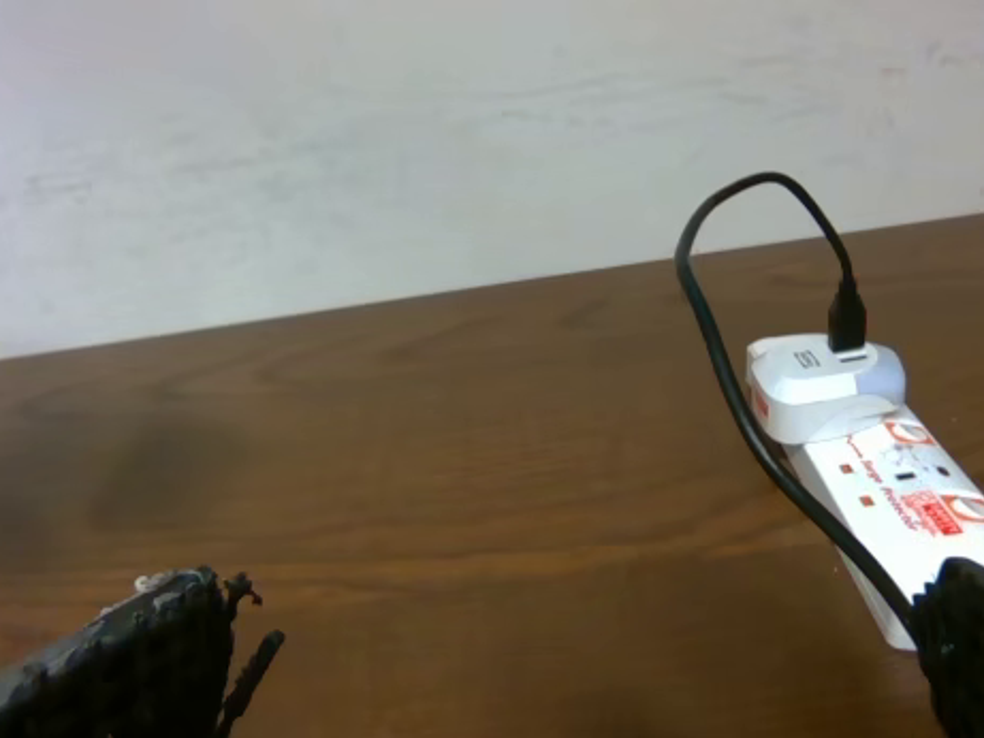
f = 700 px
how far ahead of the gripper tips is the strip @ (x=927, y=515) along its axis
I need it in inches. Round it. -> Counting only the direction the gripper points, the strip @ (x=927, y=515) is ahead of the jaw tips by 6 inches.
From the jaws, how far left or right is the strip @ (x=927, y=515)? I need it in inches. Round it. -> The side offset from the fingertips to the strip @ (x=927, y=515) works out to 6 inches to the right.
